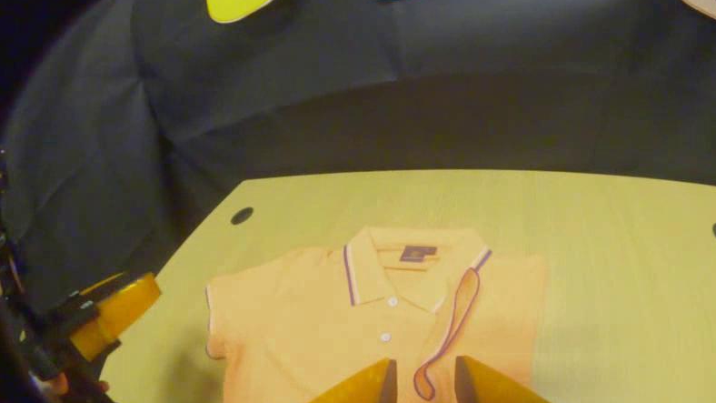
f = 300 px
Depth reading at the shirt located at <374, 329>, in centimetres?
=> approx. 26.6 cm
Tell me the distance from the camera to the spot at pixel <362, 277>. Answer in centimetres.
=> approx. 33.1 cm
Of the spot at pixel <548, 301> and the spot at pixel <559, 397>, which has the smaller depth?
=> the spot at pixel <559, 397>
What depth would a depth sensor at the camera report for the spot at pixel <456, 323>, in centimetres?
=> approx. 22.7 cm
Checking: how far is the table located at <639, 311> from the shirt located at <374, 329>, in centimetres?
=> approx. 27.9 cm
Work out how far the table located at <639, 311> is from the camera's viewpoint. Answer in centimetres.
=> approx. 16.3 cm
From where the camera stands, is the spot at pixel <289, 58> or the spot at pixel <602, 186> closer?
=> the spot at pixel <602, 186>
